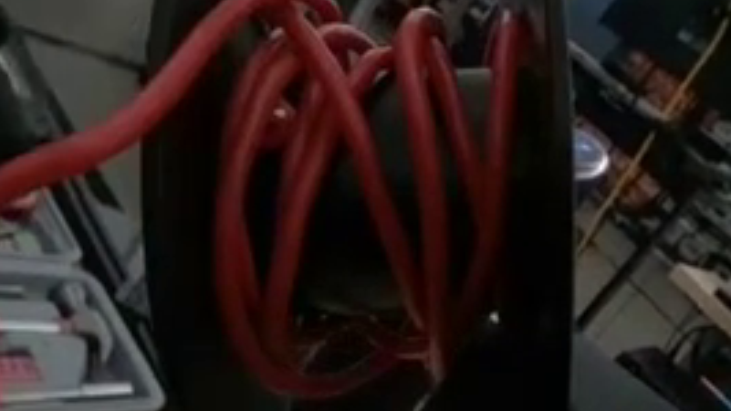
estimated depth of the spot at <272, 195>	11.6 centimeters
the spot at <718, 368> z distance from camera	236.3 centimeters
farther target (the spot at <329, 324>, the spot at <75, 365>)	the spot at <75, 365>
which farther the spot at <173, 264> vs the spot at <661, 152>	the spot at <661, 152>
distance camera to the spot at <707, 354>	237.5 centimeters
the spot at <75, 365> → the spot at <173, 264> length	46.0 centimeters
